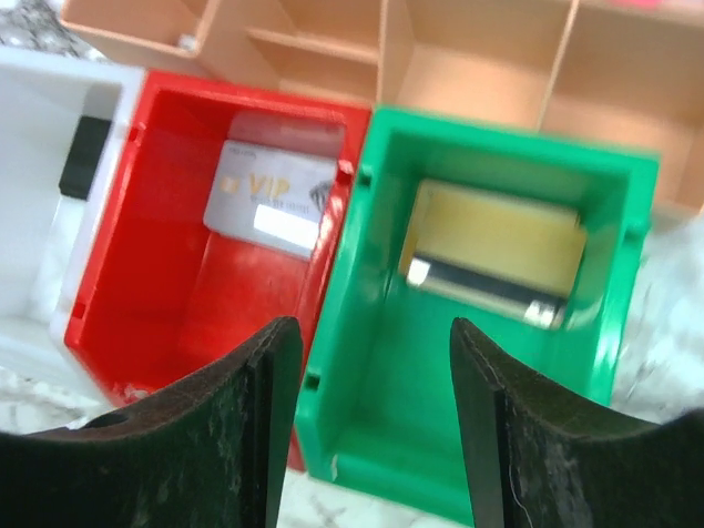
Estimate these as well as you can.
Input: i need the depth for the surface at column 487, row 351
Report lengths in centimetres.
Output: 10.8 centimetres
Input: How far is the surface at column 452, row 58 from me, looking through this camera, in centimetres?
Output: 25.4 centimetres
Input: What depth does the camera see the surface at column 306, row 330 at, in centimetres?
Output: 21.1 centimetres
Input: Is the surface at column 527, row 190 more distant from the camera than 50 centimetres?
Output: no
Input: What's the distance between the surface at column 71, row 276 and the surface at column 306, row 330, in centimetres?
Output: 12.4 centimetres
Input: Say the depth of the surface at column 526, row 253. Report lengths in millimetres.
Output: 251 millimetres
